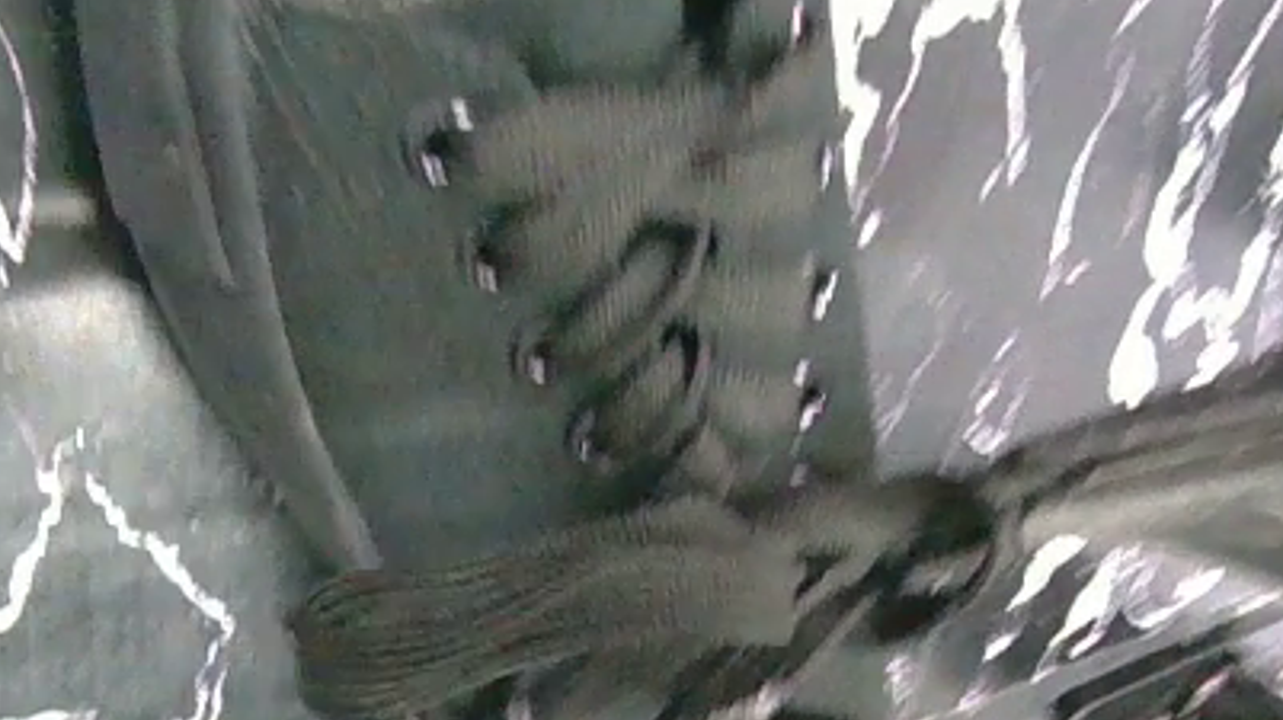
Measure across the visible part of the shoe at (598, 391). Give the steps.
Actual span ~ 8.5 cm
Edge pixels: (235, 425), (866, 366)
Apparent span = sqrt((866 - 235)**2 + (425 - 366)**2) = 634 px
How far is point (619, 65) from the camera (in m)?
0.156
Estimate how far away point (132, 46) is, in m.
0.140
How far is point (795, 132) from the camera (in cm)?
17.0
